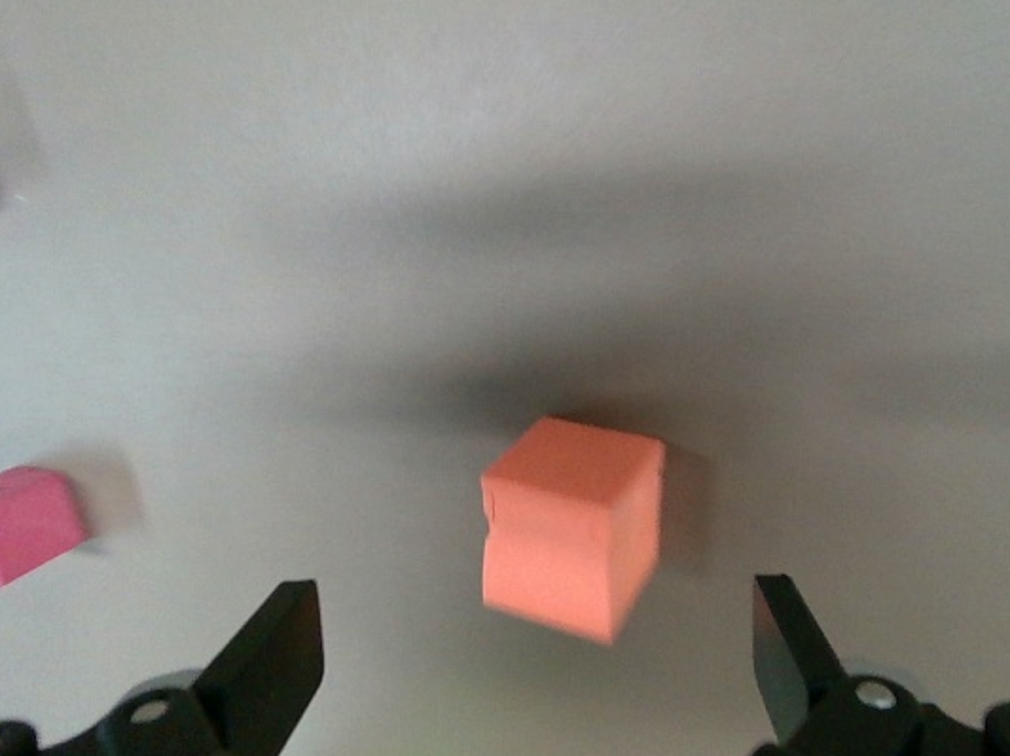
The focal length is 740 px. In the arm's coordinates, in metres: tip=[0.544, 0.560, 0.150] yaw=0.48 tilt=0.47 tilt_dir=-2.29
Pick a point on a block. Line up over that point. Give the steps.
Block: at (27, 518)
Spot straight below the gripper: (715, 373)
Error right in the picture ~ -0.384 m
Error up in the picture ~ -0.122 m
Picture right, in the arm's axes = (cos(yaw), sin(yaw)) = (cos(0.48), sin(0.48)) = (0.887, 0.462)
Picture up, in the arm's axes = (-sin(yaw), cos(yaw)) = (-0.462, 0.887)
Move = error right * picture right + error up * picture up = -0.384 * (0.887, 0.462) + (-0.122) * (-0.462, 0.887) = (-0.284, -0.286) m
New position = tip + move = (0.544, 0.560) + (-0.284, -0.286) = (0.260, 0.274) m
Length of the move = sqrt((-0.284)**2 + (-0.286)**2) = 0.403 m
Lined up to begin with (within 0.02 m)? 0.403 >= 0.02, so no
